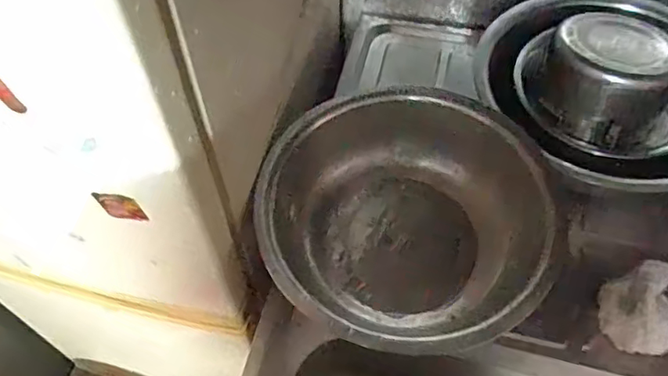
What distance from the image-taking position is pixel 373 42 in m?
0.94

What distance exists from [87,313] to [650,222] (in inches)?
38.79

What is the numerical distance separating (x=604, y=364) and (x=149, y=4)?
611 mm

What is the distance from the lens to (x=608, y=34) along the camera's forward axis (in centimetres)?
73.3

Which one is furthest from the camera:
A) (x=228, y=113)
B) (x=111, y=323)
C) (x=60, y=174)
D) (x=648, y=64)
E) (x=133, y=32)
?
(x=111, y=323)

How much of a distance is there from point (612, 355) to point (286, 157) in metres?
0.44

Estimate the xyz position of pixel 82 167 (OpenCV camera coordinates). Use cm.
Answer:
(-36.6, -3.0, 80.7)

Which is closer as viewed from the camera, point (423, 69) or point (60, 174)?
point (60, 174)

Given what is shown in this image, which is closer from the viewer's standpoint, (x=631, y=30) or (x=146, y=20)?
(x=146, y=20)

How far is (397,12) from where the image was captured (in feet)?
3.18

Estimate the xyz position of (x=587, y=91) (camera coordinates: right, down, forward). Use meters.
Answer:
(0.335, -0.128, 0.761)

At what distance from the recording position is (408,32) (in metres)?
0.95

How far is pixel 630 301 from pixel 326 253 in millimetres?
349

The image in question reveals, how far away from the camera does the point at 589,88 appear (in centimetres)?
76.1

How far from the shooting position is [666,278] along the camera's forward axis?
65.7cm

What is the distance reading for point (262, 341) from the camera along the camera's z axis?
65.2 centimetres

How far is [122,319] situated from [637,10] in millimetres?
1049

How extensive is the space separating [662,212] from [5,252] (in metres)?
0.95

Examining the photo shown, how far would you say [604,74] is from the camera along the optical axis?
2.302 feet

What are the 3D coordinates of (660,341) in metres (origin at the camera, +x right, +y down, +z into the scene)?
(0.342, 0.161, 0.606)

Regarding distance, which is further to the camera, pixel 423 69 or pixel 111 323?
pixel 111 323

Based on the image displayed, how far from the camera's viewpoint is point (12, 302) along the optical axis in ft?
3.24

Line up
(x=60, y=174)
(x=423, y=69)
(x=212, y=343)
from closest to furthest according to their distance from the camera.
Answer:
1. (x=60, y=174)
2. (x=423, y=69)
3. (x=212, y=343)
